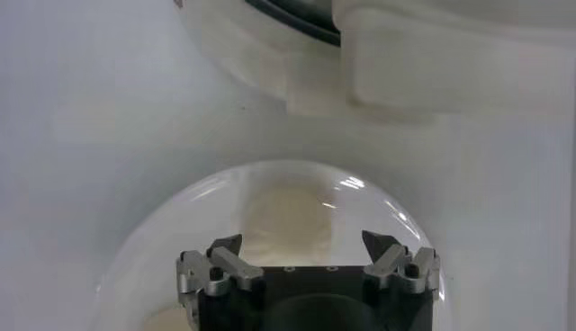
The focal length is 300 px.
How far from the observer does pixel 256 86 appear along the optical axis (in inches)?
10.65

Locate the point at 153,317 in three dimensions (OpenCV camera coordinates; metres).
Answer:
(-0.114, 0.122, 0.245)

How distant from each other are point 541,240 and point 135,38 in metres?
0.457

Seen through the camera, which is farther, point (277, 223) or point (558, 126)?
point (558, 126)

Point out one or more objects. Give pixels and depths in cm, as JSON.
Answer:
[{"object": "plate", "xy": [152, 252], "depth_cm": 24.0}]

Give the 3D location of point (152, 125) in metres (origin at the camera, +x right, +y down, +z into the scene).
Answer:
(-0.119, -0.039, 0.255)

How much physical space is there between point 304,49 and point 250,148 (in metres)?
0.106

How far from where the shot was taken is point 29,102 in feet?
0.788

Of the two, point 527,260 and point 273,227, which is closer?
point 273,227

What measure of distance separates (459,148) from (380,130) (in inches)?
3.51

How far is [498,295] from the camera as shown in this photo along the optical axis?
31.4 centimetres

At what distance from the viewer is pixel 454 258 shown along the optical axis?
0.303 meters

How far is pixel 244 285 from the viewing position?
147 mm

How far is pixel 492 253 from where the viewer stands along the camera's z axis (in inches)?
12.25

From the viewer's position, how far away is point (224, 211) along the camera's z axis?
251mm

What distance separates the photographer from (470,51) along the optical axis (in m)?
0.309

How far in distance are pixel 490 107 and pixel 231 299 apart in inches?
12.70
